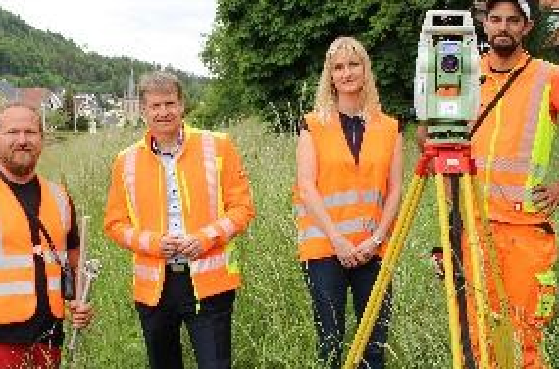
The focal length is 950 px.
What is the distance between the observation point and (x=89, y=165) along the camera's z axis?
14.0 m

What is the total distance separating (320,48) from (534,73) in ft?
68.4

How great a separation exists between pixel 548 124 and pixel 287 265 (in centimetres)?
199

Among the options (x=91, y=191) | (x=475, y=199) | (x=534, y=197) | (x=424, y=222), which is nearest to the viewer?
(x=475, y=199)

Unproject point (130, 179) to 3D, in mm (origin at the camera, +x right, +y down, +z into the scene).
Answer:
(-605, -20, 3805)

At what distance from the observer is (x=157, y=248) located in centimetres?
363

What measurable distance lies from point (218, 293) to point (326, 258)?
0.51 metres

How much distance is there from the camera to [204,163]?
380 cm

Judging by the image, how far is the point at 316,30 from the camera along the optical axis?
77.2ft

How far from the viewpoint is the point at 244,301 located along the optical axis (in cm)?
518

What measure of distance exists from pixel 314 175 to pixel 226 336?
780 millimetres

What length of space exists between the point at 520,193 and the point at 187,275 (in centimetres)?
130

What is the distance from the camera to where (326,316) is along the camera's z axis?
3920 mm

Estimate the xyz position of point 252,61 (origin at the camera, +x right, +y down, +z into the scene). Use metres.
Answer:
(-0.72, -3.17, 24.55)

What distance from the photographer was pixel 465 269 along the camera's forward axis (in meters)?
2.63

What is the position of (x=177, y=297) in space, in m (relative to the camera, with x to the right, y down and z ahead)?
(-0.40, 0.45, 3.71)

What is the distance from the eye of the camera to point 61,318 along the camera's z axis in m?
3.60

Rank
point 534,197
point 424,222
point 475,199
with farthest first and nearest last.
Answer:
point 424,222, point 534,197, point 475,199

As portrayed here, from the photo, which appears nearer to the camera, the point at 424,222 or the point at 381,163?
the point at 381,163

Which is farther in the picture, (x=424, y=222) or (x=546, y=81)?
(x=424, y=222)

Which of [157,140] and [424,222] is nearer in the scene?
[157,140]

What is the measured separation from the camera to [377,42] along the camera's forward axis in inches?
893

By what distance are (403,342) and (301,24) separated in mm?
21251
